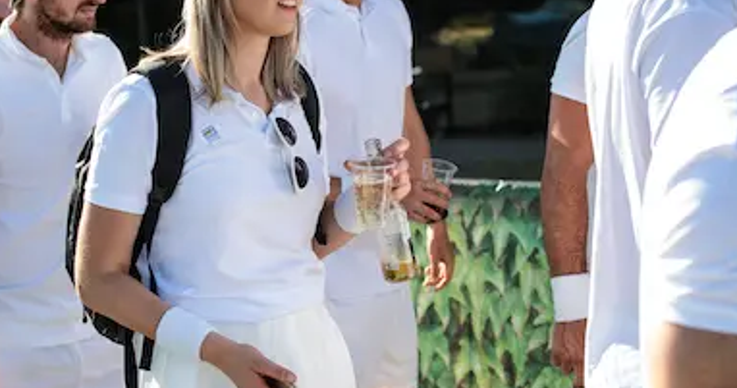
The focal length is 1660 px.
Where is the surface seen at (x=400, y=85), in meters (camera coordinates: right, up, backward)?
(0.10, 0.34, -5.23)

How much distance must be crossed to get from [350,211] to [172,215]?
1.55 ft

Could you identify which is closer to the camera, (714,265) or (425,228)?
(714,265)

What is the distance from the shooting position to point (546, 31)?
63.0ft

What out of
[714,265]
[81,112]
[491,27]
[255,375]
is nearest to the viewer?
[714,265]

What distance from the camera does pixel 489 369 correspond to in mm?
5924

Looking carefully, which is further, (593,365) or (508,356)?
(508,356)

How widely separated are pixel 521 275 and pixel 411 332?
718 mm

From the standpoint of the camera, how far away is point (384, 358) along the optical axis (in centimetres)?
510

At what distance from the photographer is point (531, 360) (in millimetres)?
5790

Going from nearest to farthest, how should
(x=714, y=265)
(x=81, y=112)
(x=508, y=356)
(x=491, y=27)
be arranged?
(x=714, y=265), (x=81, y=112), (x=508, y=356), (x=491, y=27)

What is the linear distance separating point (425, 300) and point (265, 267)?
2.56 meters

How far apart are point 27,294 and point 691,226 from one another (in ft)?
10.3

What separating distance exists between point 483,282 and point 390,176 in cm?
214

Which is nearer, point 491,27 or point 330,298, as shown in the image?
point 330,298

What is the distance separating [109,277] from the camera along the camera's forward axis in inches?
137

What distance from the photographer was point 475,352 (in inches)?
235

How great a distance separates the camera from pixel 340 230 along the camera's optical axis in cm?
387

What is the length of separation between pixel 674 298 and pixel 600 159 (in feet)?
4.99

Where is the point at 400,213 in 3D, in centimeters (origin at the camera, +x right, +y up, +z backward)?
(7, -4, -383)

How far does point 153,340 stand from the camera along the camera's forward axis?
348 cm

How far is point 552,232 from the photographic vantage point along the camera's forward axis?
4235 millimetres

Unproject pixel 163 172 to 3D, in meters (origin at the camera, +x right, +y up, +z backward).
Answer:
(-0.43, 0.05, -3.49)
